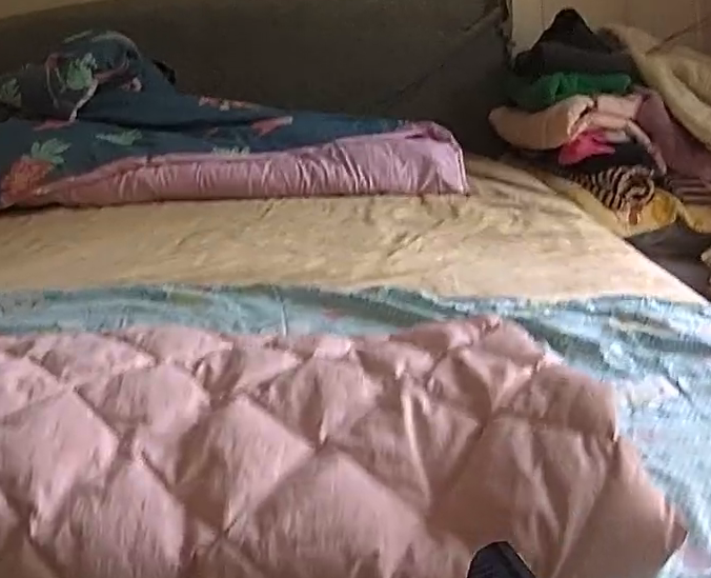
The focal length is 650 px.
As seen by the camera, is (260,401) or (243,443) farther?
(260,401)

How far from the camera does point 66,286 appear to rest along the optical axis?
2.835ft

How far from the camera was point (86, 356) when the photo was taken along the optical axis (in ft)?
1.27

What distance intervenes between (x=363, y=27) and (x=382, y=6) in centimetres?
11.2

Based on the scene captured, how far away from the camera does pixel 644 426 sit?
1.705 ft

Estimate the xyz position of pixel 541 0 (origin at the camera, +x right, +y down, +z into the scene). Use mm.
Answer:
(786, -1143, 2330)

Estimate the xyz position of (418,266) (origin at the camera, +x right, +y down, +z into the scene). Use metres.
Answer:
(0.094, -0.034, 0.966)

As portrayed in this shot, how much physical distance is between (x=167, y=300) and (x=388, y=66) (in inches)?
63.68

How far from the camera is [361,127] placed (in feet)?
5.19

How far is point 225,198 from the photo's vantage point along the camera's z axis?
1.45 metres

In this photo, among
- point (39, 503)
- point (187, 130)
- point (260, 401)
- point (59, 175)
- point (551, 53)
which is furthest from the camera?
point (551, 53)

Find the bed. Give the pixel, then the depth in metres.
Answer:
(315, 233), 1.138 metres

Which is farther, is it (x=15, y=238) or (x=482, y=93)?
(x=482, y=93)

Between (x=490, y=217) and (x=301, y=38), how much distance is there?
1.20 m

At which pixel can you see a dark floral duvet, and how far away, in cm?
(171, 130), 161.3 cm

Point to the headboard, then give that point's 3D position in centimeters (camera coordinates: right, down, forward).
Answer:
(211, 36), at (-45.9, -89.1, 210.0)

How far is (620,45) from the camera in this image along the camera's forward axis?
1.96m

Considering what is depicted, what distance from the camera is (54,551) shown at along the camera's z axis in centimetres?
24.5

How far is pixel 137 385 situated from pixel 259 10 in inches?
80.83

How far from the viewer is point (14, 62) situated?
6.618 feet
